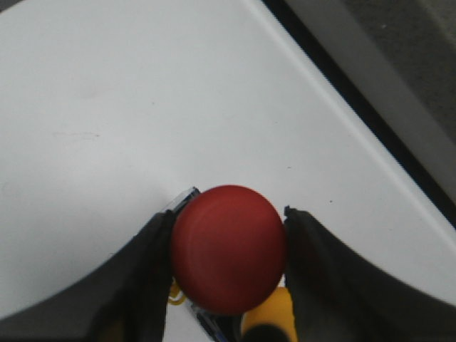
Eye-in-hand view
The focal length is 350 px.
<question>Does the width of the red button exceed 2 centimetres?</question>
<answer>yes</answer>
